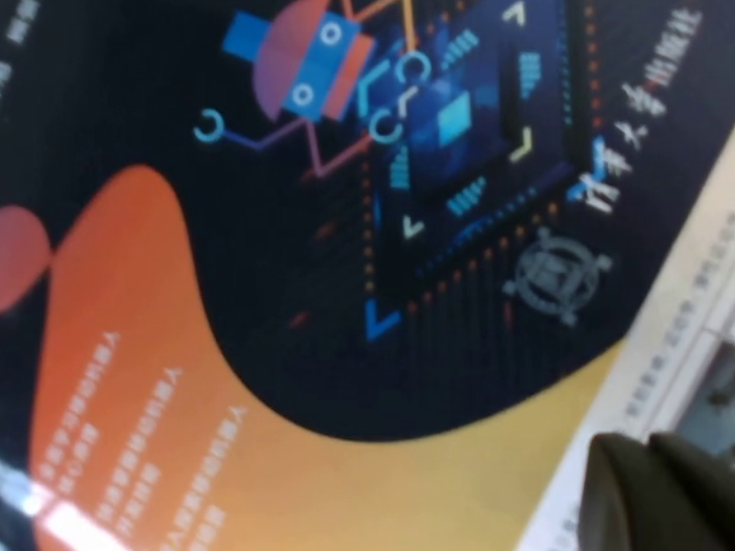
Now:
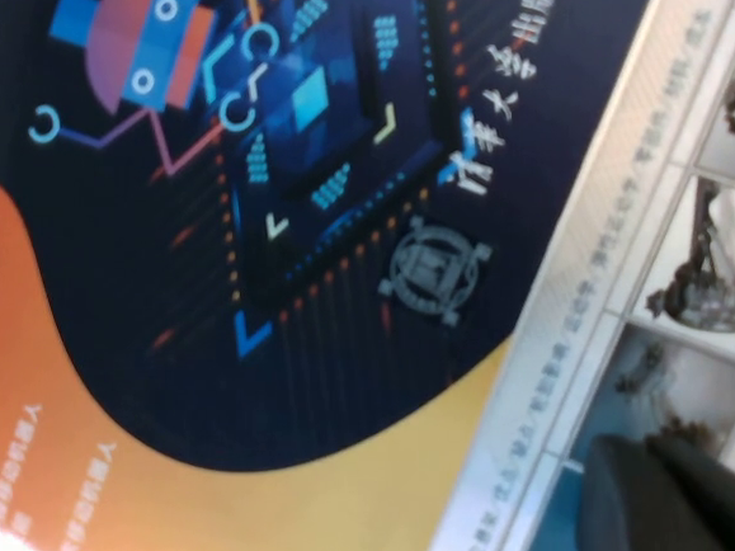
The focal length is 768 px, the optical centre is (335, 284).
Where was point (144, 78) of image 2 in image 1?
[304, 92]
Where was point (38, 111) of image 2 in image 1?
[204, 113]
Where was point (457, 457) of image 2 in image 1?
[554, 451]
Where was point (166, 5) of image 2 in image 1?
[331, 31]
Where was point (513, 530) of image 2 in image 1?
hidden
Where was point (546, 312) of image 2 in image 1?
[648, 326]
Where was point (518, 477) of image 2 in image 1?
hidden
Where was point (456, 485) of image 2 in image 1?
[550, 476]
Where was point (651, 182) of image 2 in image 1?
out of view
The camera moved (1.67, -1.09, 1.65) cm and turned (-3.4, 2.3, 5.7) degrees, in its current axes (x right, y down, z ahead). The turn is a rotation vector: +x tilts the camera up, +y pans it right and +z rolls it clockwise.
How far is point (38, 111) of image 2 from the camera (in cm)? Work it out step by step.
Same point in image 1: (204, 113)
Lens distortion: small
With the camera's turn undone = (204, 113) rotated by (3.4, -2.3, -5.7) degrees = (151, 79)
Disparity in x = 151 - 38 = 113 px
Pixels from centre = 151 - 335 = -184 px
Depth = (focal length * move right - pixels from centre * move ahead) / disparity = (768 * 1.67 - (-184) * 1.65) / 113 = (1282.56 - (-303.6)) / 113 = 1586.16 / 113 = 14.0 cm
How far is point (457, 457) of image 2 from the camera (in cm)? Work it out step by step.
Same point in image 1: (554, 451)
Lens distortion: small
With the camera's turn undone = (554, 451) rotated by (3.4, -2.3, -5.7) degrees = (532, 382)
Disparity in x = 532 - 457 = 75 px
Pixels from centre = 532 - 335 = 197 px
Depth = (focal length * move right - pixels from centre * move ahead) / disparity = (768 * 1.67 - 197 * 1.65) / 75 = (1282.56 - 325.05) / 75 = 957.51 / 75 = 12.8 cm
